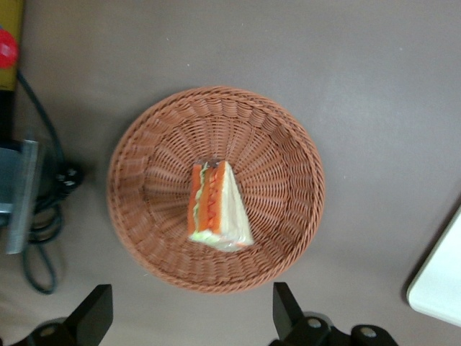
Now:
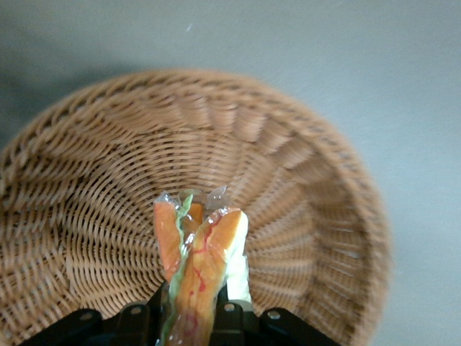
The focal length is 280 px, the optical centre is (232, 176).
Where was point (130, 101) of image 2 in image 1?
[169, 110]
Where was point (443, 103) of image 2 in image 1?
[342, 70]
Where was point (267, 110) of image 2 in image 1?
[236, 99]
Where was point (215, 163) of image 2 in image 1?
[218, 133]
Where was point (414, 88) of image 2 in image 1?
[322, 65]
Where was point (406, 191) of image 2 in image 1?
[335, 126]
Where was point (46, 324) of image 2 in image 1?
[148, 240]
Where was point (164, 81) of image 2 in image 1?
[184, 97]
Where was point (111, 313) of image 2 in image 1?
[179, 232]
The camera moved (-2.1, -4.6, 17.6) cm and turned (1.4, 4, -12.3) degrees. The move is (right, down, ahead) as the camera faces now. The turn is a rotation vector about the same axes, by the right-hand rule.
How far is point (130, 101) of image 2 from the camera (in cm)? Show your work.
In image 1: (169, 110)
Lens distortion: small
Corrected for the turn = (169, 110) rotated by (-1.4, -4, 12.3) degrees = (164, 102)
Parallax in x = 164 - 130 = 34 px
Pixels from centre = 164 - 232 = -68 px
Depth = (focal length * move right - pixels from centre * move ahead) / parallax = (280 * (-2.1) - (-68) * 17.6) / 34 = (-588 - (-1196.8)) / 34 = 608.8 / 34 = 17.9 cm
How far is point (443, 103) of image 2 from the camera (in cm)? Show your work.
In image 1: (342, 70)
Lens distortion: small
Corrected for the turn = (342, 70) rotated by (-1.4, -4, 12.3) degrees = (338, 103)
Parallax in x = 338 - 443 = -105 px
Pixels from centre = 338 - 232 = 106 px
Depth = (focal length * move right - pixels from centre * move ahead) / parallax = (280 * (-2.1) - 106 * 17.6) / (-105) = (-588 - 1865.6) / (-105) = -2453.6 / (-105) = 23.4 cm
